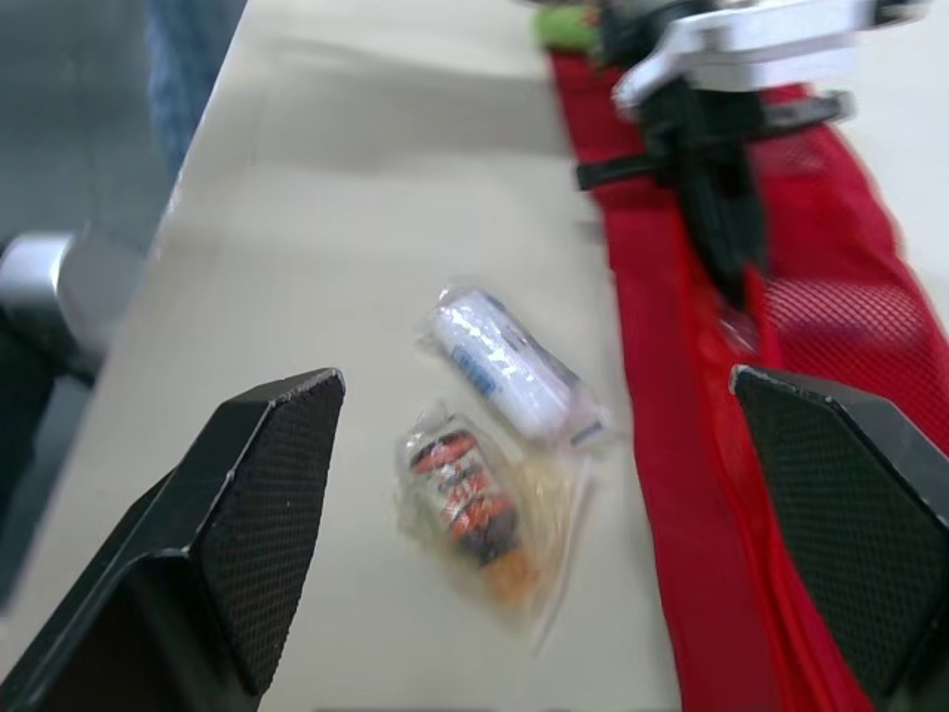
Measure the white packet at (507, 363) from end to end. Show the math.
Physical size: about 9.5 cm
Opposite edges: (440, 296), (590, 446)
Apparent size = sqrt((590 - 440)^2 + (446 - 296)^2) = 212 px
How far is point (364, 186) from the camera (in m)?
0.293
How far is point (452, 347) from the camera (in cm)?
24.8
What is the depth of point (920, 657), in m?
0.061
